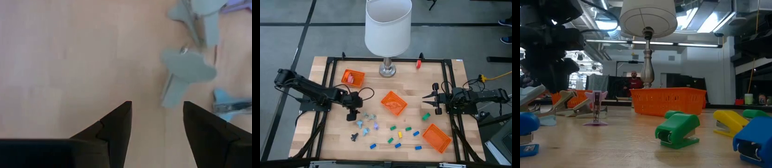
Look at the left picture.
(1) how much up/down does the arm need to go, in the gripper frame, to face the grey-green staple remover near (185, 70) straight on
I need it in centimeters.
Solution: 2.3 centimetres up.
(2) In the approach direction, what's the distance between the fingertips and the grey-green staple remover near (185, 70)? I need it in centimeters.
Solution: ~1.3 centimetres.
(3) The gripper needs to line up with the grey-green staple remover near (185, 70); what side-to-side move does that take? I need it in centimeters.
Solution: 2.1 centimetres to the right.
